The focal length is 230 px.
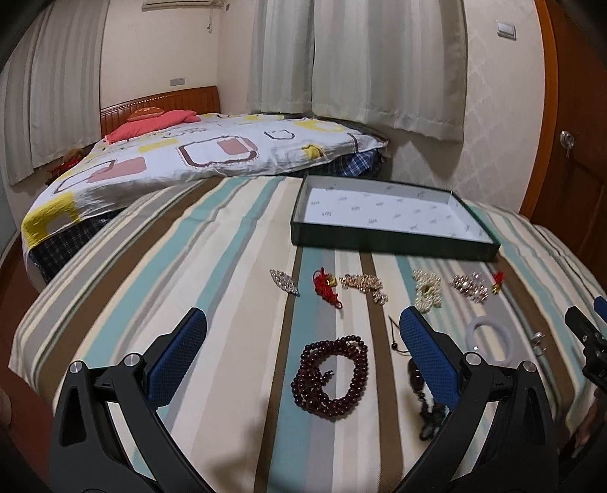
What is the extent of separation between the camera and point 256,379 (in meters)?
0.158

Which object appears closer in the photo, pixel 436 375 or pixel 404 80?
pixel 436 375

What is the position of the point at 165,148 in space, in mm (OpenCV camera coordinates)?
(-489, -340, 670)

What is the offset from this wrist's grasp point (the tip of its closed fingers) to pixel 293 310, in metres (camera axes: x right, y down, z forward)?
(-0.010, 0.029, 0.090)

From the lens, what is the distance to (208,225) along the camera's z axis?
341 millimetres

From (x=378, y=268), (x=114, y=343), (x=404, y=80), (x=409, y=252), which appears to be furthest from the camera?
(x=404, y=80)

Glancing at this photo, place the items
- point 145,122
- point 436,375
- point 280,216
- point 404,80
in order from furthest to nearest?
point 145,122, point 404,80, point 280,216, point 436,375

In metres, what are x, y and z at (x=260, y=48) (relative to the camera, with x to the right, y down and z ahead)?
(-0.321, -1.451, 1.258)

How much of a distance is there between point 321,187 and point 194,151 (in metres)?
0.467

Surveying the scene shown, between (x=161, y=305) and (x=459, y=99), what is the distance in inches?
43.44

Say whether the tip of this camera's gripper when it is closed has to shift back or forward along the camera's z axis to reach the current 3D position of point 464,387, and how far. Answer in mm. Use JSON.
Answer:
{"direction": "back", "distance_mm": 77}

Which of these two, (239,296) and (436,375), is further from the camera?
(239,296)

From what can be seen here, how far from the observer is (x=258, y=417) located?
0.131m

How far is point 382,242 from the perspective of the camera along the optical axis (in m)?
0.294

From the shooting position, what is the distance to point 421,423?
121 mm

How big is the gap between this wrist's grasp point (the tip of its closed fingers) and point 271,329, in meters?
0.086

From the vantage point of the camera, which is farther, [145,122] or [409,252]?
[145,122]

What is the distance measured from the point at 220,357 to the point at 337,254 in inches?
7.46

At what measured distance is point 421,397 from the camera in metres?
0.141

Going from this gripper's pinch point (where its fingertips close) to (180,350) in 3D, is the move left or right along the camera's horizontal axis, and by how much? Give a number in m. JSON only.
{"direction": "left", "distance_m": 0.051}

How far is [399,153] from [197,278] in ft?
3.556

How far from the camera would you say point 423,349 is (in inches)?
3.34

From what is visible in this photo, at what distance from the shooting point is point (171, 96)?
1.843 m

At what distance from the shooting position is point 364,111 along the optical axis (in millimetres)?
934

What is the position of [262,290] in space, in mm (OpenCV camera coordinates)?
(-44, 48, 240)

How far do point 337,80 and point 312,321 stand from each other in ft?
3.997

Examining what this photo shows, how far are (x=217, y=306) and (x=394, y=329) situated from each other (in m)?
0.175
